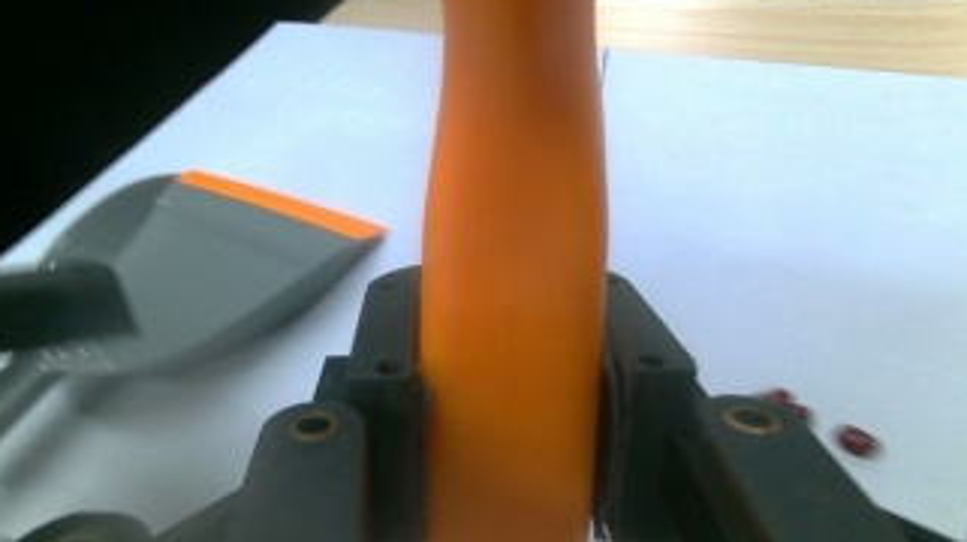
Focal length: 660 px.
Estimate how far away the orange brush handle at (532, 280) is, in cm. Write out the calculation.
True span ≈ 2.2 cm
Edges: (423, 280), (603, 280)
Apparent span = 603 - 423 = 180 px
Distance from the camera = focal length * true span / apparent span = 660 * 2.2 / 180 = 8.1 cm
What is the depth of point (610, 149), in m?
0.328
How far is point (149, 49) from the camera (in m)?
0.735
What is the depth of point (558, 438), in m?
0.080
